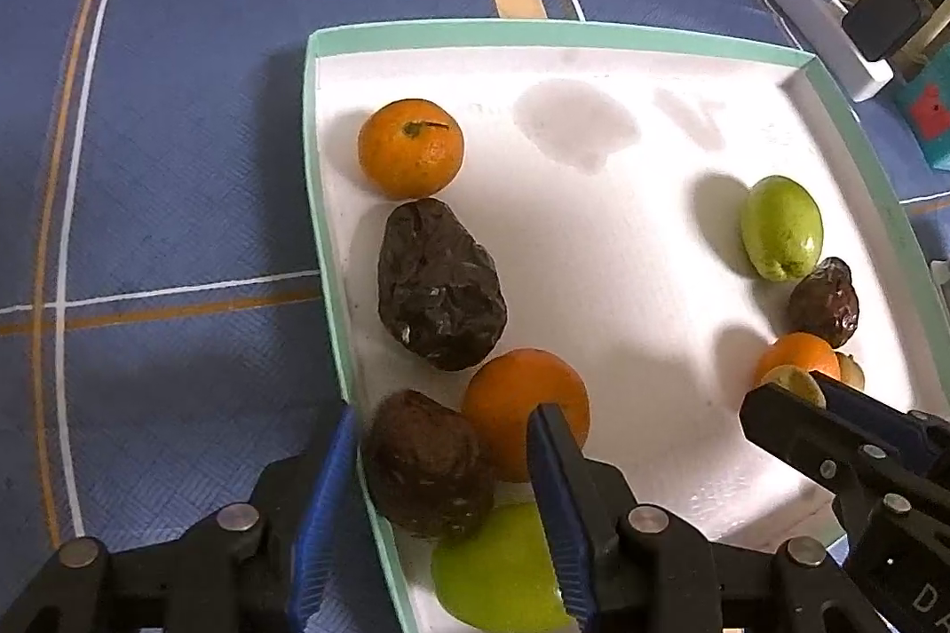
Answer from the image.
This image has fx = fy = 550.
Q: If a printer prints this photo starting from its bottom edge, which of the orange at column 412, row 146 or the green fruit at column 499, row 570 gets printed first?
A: the green fruit
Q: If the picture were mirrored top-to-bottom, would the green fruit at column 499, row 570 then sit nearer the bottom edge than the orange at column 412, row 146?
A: no
